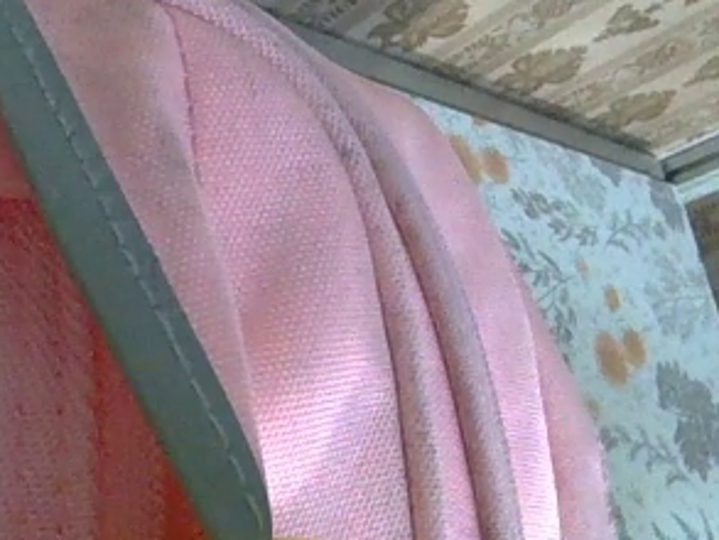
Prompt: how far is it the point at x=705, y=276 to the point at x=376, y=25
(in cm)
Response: 41.8 cm

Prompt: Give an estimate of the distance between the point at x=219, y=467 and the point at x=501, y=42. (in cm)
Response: 62.8 cm

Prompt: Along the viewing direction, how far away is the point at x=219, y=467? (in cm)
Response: 8.0 cm

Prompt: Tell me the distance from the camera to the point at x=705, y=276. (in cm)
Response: 87.6 cm

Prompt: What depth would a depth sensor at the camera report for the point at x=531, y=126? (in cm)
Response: 75.4 cm

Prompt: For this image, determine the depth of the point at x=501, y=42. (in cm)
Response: 67.4 cm

